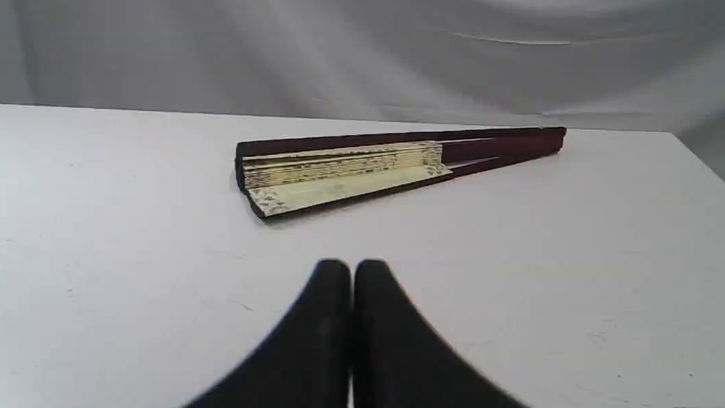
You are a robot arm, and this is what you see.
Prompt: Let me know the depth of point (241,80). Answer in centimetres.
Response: I'd say 141.9 centimetres.

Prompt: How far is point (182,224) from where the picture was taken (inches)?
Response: 19.4 inches from the camera.

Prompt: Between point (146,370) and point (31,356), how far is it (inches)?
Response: My estimate is 2.7 inches.

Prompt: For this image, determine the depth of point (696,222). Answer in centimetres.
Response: About 54.2 centimetres from the camera.

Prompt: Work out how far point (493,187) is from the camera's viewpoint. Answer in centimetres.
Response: That's 57.5 centimetres.

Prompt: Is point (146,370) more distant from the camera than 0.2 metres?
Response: Yes

